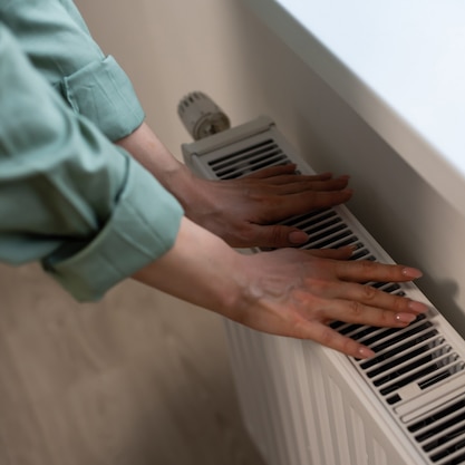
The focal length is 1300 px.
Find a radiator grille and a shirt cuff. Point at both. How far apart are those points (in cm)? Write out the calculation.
Radiator grille: at (249, 160), depth ~ 144.3 cm
Shirt cuff: at (123, 239), depth ~ 105.4 cm
Gap in the image plane ~ 11.2 cm
Depth gap = 144.3 - 105.4 = 38.9 cm
Distance = sqrt(gap in the image plane**2 + depth gap**2) = sqrt(11.2**2 + 38.9**2) = 40.5 cm
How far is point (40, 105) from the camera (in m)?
0.991
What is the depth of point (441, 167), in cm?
111.1
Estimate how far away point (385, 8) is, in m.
1.282
